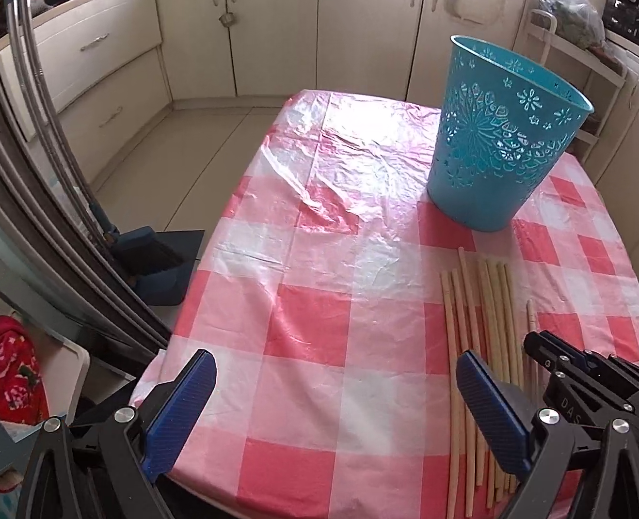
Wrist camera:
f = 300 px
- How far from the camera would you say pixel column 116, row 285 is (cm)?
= 39.2
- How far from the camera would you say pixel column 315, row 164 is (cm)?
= 31.0
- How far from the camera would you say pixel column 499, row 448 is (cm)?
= 6.5
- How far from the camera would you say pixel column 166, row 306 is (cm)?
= 67.7
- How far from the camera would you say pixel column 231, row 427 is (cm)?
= 15.9
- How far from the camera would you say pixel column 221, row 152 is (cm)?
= 105.4
